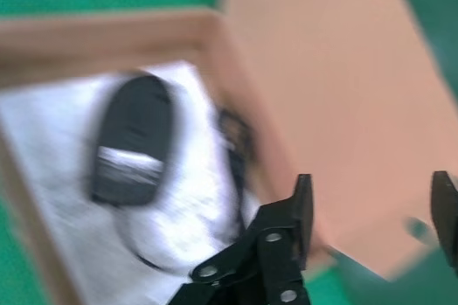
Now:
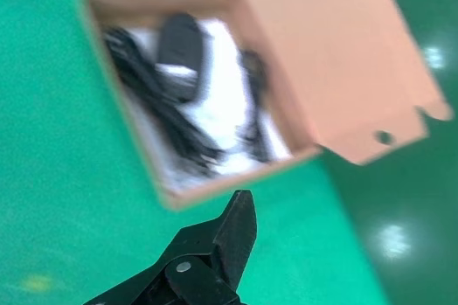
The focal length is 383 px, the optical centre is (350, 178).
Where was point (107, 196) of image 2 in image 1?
out of view
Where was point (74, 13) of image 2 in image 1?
out of view
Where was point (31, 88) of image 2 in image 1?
out of view
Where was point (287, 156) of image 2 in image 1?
hidden
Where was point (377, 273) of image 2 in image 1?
out of view
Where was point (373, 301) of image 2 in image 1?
out of view
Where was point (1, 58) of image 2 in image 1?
out of view
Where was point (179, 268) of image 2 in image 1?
on the gripper
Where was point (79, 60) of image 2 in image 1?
out of view
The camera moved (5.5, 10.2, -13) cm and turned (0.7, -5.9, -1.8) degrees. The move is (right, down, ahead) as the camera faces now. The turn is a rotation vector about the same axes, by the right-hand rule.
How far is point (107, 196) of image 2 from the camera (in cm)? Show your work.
Match in image 1: out of view, so can't triangulate
Estimated depth ≈ 38.1 cm
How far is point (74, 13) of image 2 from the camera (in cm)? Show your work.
Match in image 1: out of view, so can't triangulate
Estimated depth ≈ 42.0 cm
